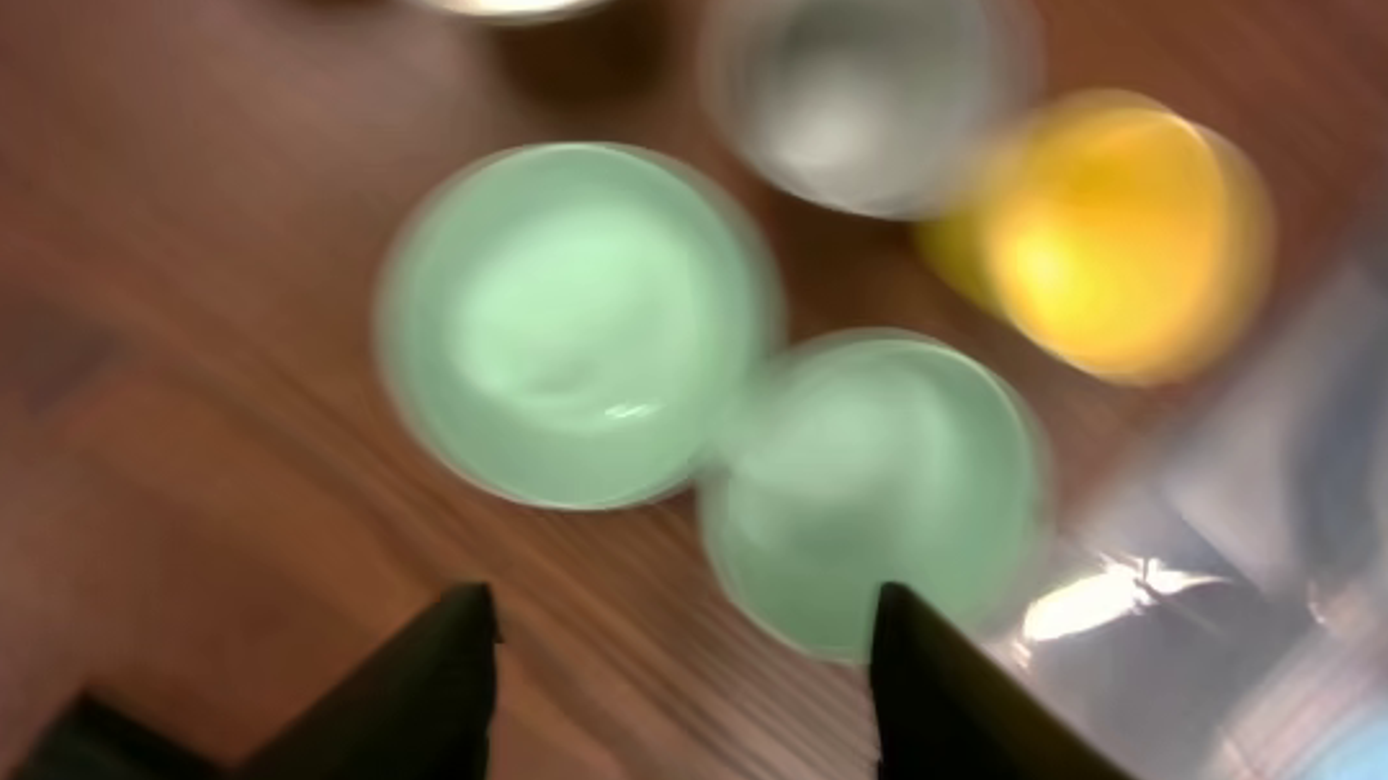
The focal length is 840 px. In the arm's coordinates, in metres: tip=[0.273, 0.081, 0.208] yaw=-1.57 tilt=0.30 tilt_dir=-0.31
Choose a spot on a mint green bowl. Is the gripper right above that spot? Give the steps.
Mint green bowl: pixel (575, 287)
Spot straight below the gripper: (629, 316)
Gap right in the image ~ -0.020 m
Gap up in the image ~ 0.011 m
Image right, in the arm's axes = (cos(yaw), sin(yaw)) = (cos(-1.57), sin(-1.57)) = (0.001, -1.000)
Image up, in the arm's axes = (-sin(yaw), cos(yaw)) = (1.000, 0.001)
Move = gap right * image right + gap up * image up = -0.020 * (0.001, -1.000) + 0.011 * (1.000, 0.001) = (0.011, 0.020) m
Target = tip + move = (0.273, 0.081) + (0.011, 0.020) = (0.284, 0.101) m
Distance to move = sqrt(0.011**2 + 0.020**2) = 0.023 m
Lined up (within 0.02 m)? 0.023 >= 0.02, so no
